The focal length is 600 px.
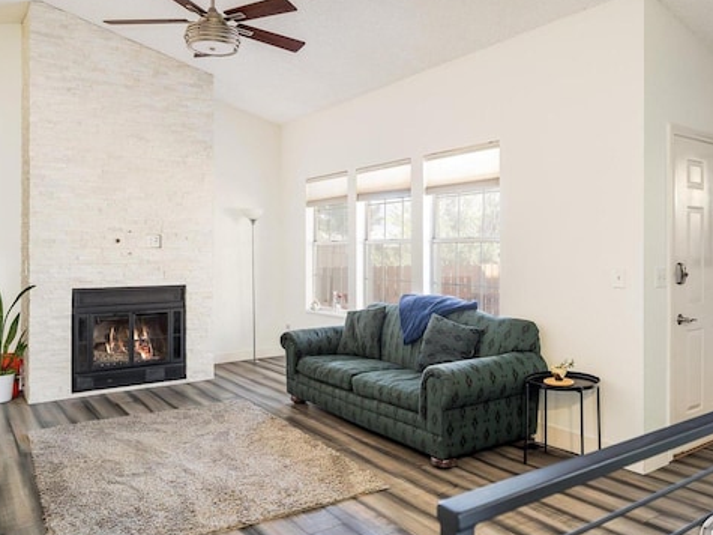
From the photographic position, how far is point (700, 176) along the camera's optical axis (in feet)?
13.0

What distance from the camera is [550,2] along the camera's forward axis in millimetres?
3818

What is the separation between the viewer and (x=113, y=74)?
19.7 ft

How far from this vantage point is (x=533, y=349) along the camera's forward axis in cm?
413

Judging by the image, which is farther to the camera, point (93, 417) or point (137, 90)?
point (137, 90)

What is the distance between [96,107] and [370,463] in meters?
4.31

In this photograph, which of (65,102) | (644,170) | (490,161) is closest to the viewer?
(644,170)

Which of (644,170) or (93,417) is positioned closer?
(644,170)

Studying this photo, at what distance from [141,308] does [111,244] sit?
691mm

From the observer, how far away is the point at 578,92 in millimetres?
3906

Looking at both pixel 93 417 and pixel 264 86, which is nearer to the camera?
pixel 93 417

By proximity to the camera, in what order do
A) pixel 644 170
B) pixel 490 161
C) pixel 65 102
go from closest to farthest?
1. pixel 644 170
2. pixel 490 161
3. pixel 65 102

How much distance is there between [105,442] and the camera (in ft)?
14.3

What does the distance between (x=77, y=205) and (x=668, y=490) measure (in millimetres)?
5724

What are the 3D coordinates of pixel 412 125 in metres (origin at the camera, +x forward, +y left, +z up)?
(5.46, -0.51, 1.30)

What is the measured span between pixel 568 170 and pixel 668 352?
1358mm

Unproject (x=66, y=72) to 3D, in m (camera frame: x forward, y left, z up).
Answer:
(5.78, 2.66, 1.80)

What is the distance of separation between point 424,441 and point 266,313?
4.29 m

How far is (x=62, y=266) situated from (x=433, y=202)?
137 inches

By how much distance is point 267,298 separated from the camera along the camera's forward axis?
773 centimetres

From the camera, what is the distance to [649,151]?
355 cm

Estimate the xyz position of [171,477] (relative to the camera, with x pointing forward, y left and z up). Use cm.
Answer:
(365, 108, -124)

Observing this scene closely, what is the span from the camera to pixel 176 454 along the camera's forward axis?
4062mm
